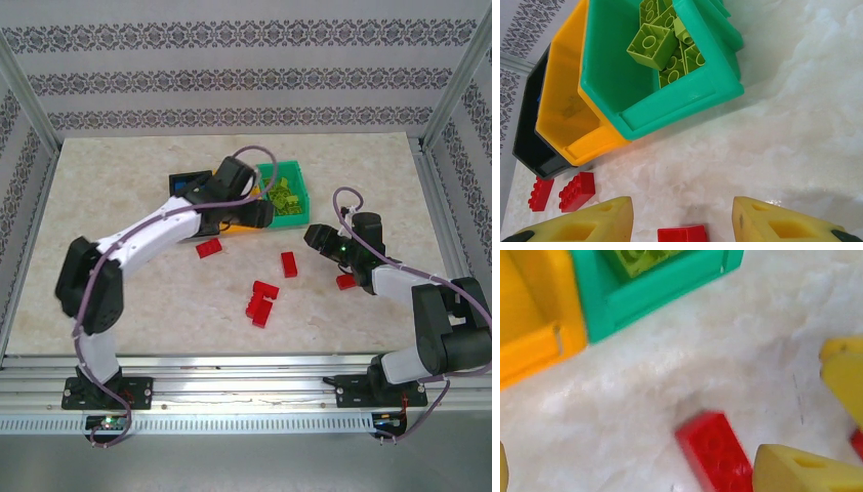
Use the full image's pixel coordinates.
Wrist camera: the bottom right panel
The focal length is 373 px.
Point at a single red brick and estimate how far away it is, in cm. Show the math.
Location: (714, 463)
Edge pixels: (697, 477), (744, 453)
Apparent span = sqrt((744 - 697)^2 + (477 - 453)^2) = 53 px
Physical span ≈ 3.5 cm
Distance = focal length * physical span / apparent span = 373 * 3.5 / 53 = 24.6 cm
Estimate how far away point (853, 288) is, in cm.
32.6
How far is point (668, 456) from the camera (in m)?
0.25
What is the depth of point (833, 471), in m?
0.07
